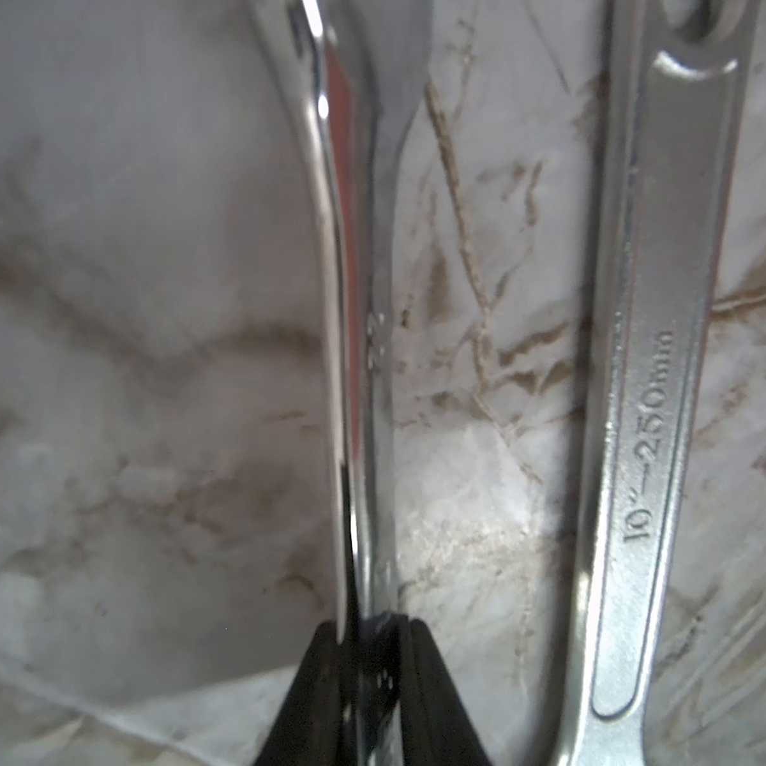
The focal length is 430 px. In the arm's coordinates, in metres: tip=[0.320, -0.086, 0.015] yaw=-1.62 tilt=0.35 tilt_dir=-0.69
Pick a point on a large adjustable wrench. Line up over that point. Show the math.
Large adjustable wrench: at (649, 397)
Spot straight below the gripper: (375, 640)
Offset right in the picture ≈ 0.057 m
Offset up in the picture ≈ 0.050 m
Picture right, in the arm's axes = (cos(yaw), sin(yaw)) = (cos(-1.62), sin(-1.62)) = (-0.049, -0.999)
Picture up, in the arm's axes = (-sin(yaw), cos(yaw)) = (0.999, -0.049)
Move = offset right × picture right + offset up × picture up = 0.057 × (-0.049, -0.999) + 0.050 × (0.999, -0.049) = (0.047, -0.059) m
Goal = tip + move = (0.320, -0.086) + (0.047, -0.059) = (0.367, -0.145) m
Length of the move = √(0.047² + (-0.059)²) = 0.075 m
Lined up to begin with (within 0.02 m)? 0.075 ≥ 0.02, so no
